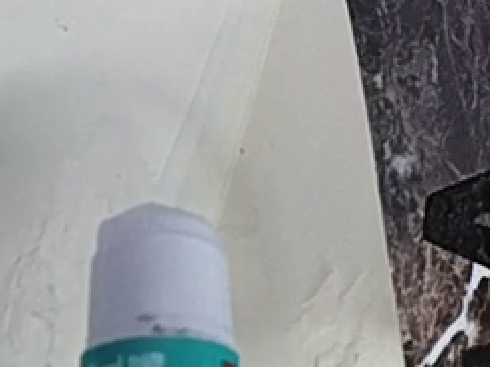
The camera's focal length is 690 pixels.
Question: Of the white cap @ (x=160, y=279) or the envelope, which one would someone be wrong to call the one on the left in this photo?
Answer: the white cap

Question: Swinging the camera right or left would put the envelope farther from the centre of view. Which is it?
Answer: right

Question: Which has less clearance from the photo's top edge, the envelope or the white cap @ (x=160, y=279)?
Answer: the envelope

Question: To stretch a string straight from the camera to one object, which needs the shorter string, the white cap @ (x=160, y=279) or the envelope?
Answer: the white cap

